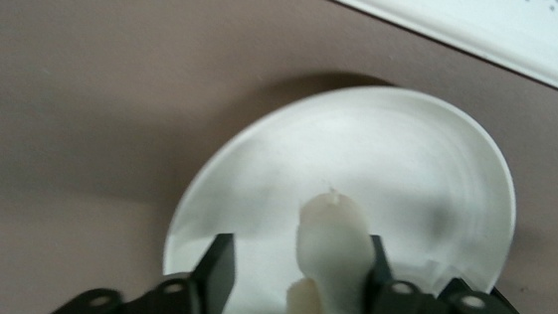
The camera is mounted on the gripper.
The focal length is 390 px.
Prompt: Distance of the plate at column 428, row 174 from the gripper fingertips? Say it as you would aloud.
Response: Ten centimetres

